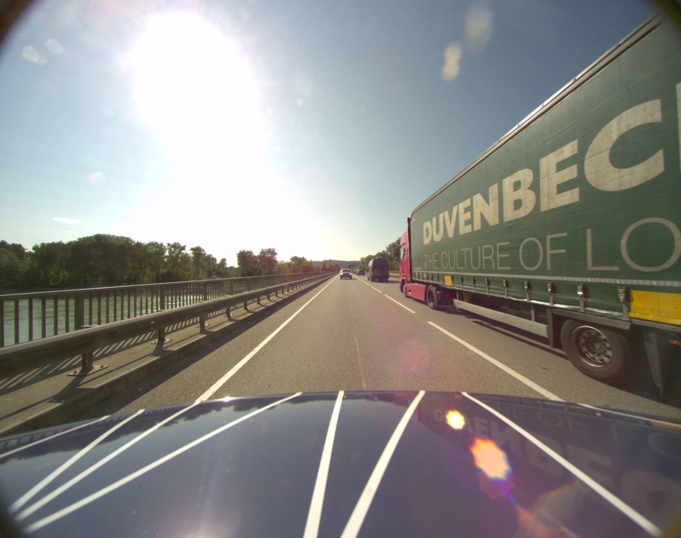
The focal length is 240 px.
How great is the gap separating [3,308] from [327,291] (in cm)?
1562

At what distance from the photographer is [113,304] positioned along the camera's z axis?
4.73m

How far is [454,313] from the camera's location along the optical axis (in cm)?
777

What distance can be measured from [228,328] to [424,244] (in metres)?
7.21

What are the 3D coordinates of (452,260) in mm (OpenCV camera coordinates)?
(3138, -322, 6776)

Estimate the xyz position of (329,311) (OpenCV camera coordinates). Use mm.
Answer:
(-475, 1583, 9420)

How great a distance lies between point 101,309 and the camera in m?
4.58

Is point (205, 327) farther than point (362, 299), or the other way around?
point (362, 299)

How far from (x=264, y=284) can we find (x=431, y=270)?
945 centimetres

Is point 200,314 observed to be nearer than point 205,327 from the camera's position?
Yes

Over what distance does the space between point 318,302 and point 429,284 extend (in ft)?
19.1

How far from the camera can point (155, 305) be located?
232 inches

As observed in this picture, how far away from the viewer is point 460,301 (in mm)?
7820

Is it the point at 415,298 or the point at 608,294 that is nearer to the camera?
the point at 608,294

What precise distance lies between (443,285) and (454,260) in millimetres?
1064

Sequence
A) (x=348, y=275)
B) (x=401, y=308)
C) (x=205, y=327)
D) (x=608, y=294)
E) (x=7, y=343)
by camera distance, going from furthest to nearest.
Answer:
(x=348, y=275) → (x=401, y=308) → (x=205, y=327) → (x=7, y=343) → (x=608, y=294)

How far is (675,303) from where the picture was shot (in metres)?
2.24

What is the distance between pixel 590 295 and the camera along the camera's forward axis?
3051 millimetres

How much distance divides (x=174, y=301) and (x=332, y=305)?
20.4 ft

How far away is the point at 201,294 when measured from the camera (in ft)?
25.8

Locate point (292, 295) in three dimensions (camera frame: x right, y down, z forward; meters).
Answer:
(-2.94, 1.42, 14.25)

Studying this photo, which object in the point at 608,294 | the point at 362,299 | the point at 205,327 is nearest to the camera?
the point at 608,294

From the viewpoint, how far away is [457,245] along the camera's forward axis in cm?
637
